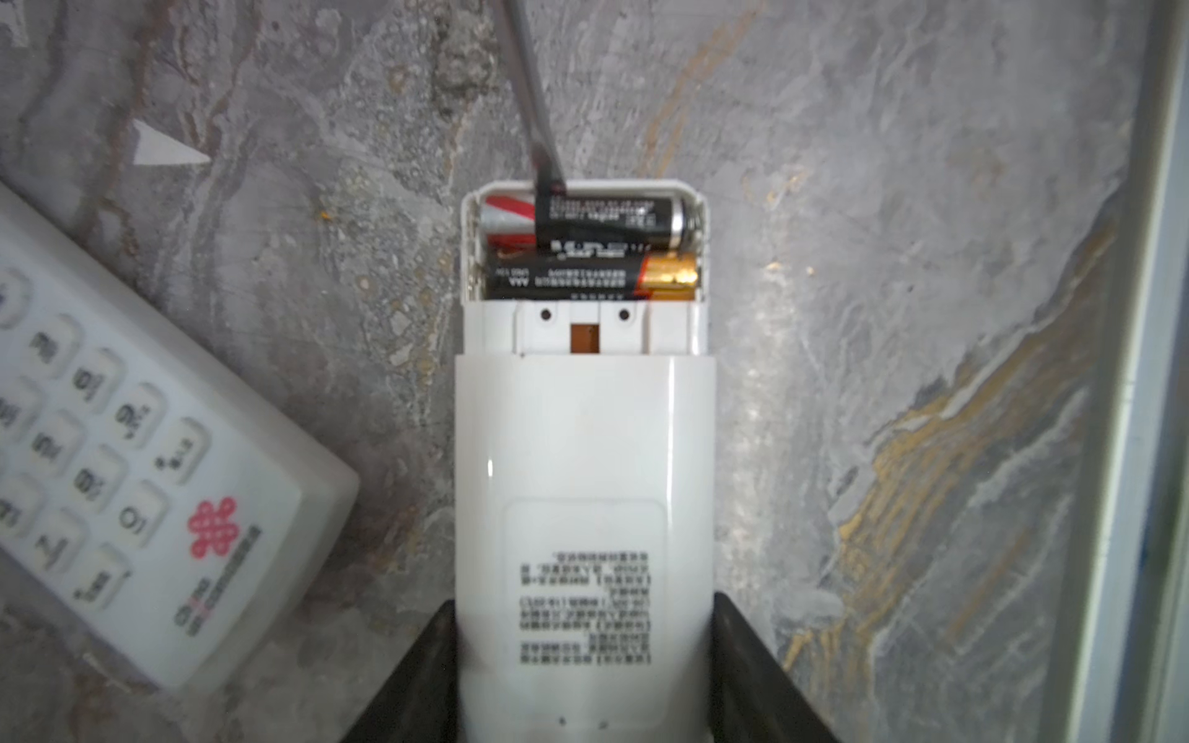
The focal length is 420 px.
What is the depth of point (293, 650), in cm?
10.1
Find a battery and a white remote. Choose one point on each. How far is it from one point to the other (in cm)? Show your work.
Battery: pixel (592, 225), depth ≈ 8.4 cm
White remote: pixel (175, 504), depth ≈ 7.7 cm
Difference in the image plane ≈ 9.3 cm
Depth difference = 8.4 - 7.7 = 0.7 cm
Straight-line distance = √(difference in the image plane² + depth difference²) = √(9.3² + 0.7²) = 9.3 cm
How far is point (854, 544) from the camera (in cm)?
9.6
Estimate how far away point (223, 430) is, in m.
0.08
